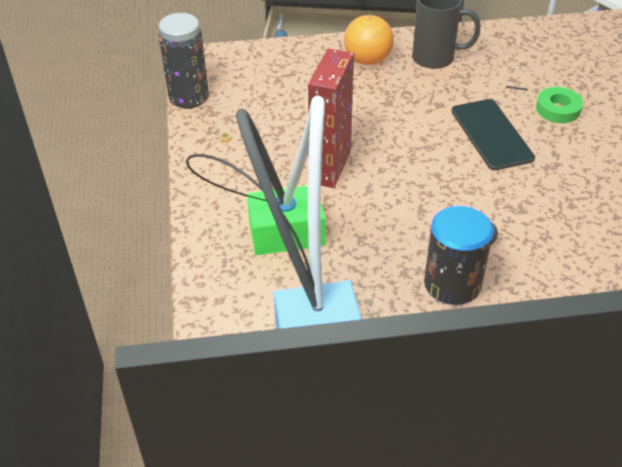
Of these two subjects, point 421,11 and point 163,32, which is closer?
point 163,32

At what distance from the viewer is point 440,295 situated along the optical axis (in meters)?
1.054

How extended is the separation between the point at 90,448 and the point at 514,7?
2309 mm

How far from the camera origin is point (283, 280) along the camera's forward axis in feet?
3.592

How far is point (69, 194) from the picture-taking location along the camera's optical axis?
2538mm

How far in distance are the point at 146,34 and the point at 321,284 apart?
2.467 meters

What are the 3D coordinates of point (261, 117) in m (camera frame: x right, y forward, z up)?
(-0.077, 1.330, 0.183)

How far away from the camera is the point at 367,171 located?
123.9 centimetres

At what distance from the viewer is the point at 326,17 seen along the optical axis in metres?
2.839

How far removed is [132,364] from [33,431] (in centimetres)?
84.4

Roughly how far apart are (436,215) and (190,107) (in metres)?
0.499

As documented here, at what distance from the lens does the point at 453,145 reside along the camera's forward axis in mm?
1279

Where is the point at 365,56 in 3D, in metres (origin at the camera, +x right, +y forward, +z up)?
(0.090, 1.385, 0.289)

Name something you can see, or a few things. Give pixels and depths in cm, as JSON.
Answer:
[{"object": "can", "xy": [458, 254], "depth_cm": 99.2}]

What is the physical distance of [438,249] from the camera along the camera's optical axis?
1006 millimetres

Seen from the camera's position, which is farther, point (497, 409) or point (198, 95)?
point (198, 95)

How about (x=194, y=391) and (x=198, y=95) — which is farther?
(x=198, y=95)

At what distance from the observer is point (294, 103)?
1354 mm
